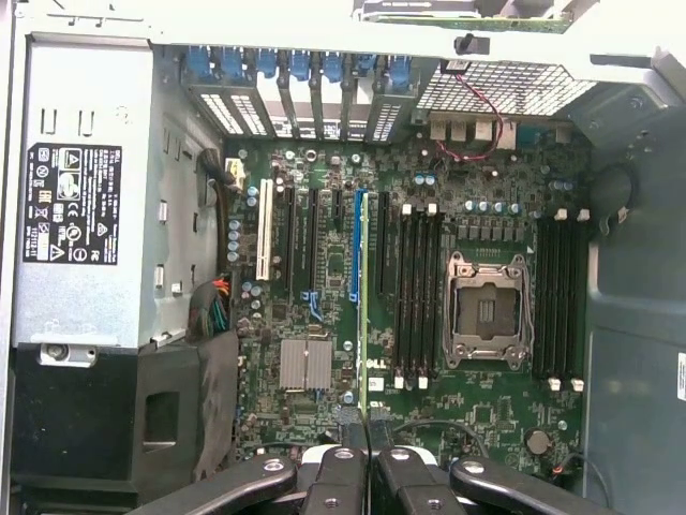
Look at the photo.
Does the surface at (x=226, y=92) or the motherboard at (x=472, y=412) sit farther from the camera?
The motherboard at (x=472, y=412).
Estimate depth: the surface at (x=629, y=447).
31.6 centimeters.
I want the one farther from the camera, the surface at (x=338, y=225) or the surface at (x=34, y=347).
The surface at (x=338, y=225).
